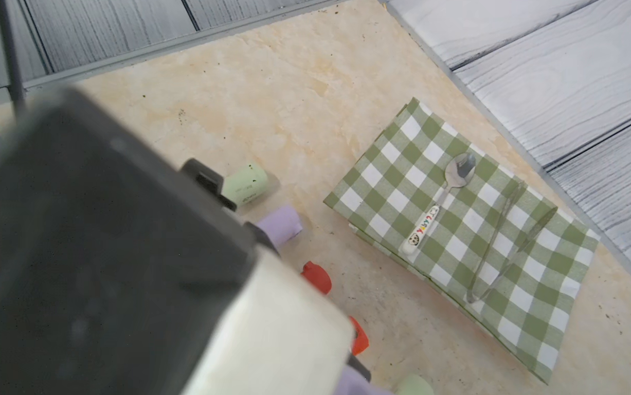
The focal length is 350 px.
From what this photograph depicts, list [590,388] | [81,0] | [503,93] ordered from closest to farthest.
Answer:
[590,388] < [81,0] < [503,93]

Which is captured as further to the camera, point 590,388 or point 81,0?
point 81,0

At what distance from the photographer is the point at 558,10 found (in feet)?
1.56

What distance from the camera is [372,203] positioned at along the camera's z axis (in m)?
0.45

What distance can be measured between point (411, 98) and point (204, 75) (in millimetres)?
310

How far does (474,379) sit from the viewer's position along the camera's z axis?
382mm

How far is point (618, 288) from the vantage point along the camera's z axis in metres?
0.46

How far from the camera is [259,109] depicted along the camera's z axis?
0.51 meters

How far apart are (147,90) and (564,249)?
60.4cm

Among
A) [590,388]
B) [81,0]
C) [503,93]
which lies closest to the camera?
[590,388]

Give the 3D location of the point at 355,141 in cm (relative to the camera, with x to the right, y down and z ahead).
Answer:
(5.7, -7.3, 50.8)

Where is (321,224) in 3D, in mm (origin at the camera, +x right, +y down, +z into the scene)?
(7, 34, 439)

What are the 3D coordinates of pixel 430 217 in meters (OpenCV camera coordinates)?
(0.148, 0.026, 0.450)

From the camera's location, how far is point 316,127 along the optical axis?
20.10 inches

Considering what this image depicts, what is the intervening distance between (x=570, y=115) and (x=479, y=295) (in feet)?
0.93

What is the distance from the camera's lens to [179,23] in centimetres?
58.3

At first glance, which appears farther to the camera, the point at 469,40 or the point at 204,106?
the point at 469,40

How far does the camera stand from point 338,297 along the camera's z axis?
40.1 centimetres

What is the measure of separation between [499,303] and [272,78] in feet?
1.41

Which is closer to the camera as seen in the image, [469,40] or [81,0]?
[81,0]

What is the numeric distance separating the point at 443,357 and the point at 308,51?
46.7 cm

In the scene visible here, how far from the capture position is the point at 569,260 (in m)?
0.45

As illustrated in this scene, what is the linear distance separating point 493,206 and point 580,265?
4.80 inches
